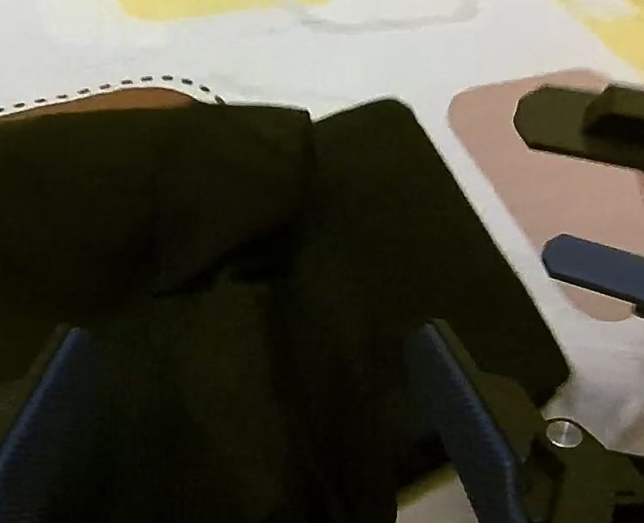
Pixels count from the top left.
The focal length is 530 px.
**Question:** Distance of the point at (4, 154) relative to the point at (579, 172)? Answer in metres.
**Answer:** Estimated: 0.322m.

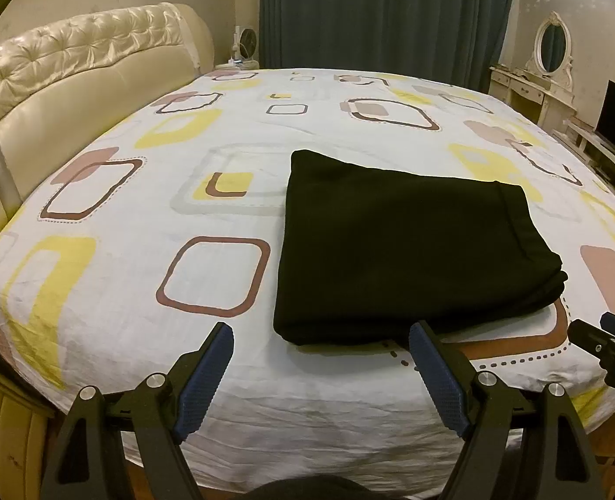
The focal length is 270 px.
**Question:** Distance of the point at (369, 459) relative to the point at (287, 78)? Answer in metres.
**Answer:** Estimated: 1.348m.

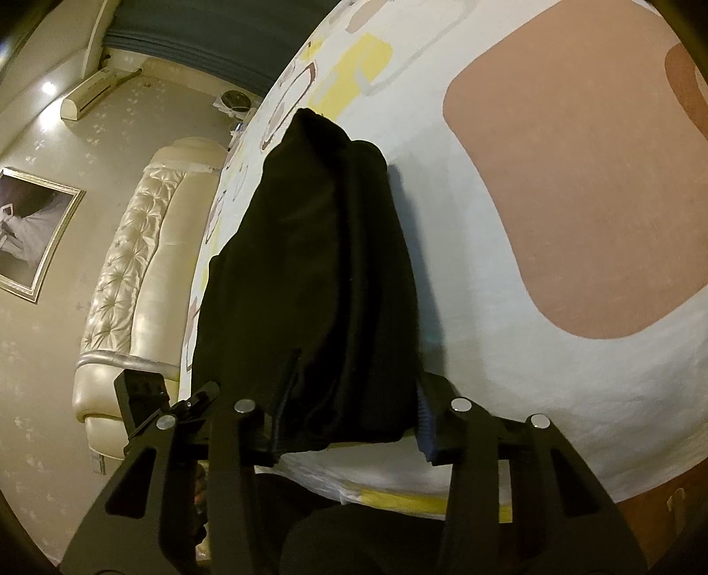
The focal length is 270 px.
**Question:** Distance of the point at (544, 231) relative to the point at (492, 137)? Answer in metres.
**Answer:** Estimated: 0.060m.

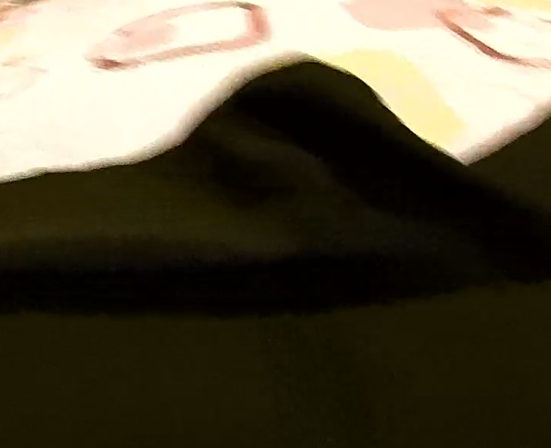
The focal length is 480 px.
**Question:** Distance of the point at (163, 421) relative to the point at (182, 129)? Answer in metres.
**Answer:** Estimated: 0.293m.

